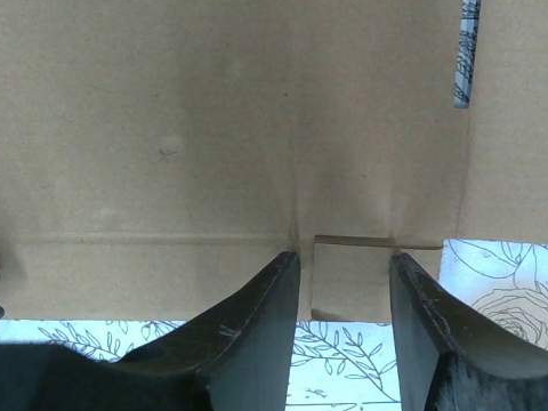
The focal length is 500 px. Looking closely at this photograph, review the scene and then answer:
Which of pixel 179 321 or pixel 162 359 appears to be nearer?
pixel 162 359

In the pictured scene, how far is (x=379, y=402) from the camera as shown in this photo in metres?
0.171

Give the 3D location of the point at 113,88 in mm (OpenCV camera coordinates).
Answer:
(-43, -32, 141)

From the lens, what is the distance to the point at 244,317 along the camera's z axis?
0.094 m

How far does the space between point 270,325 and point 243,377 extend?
2.3cm

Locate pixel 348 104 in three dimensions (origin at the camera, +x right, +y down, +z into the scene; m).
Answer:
(0.021, -0.028, 0.135)

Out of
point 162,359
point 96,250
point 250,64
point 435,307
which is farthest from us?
point 96,250

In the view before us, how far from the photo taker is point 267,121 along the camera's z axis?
13.9 centimetres

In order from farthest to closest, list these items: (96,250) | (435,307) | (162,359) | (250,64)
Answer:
(96,250) > (250,64) > (435,307) > (162,359)

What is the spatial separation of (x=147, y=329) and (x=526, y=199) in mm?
127

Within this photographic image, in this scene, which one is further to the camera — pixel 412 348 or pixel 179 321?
pixel 179 321

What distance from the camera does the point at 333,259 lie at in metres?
0.151

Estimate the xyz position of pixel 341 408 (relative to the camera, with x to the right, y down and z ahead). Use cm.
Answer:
(2.4, 7.2, 17.3)

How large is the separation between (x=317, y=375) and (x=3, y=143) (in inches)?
4.71

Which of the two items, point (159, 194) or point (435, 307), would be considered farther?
point (159, 194)

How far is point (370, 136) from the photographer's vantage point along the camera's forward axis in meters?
0.137

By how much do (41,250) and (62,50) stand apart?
2.41 inches

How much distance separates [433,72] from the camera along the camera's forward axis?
0.129 metres

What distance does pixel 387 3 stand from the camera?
4.88 inches

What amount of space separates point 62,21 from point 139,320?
0.300 ft

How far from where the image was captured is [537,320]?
153 mm

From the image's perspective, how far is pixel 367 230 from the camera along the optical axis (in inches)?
5.78

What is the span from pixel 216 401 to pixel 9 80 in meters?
0.119
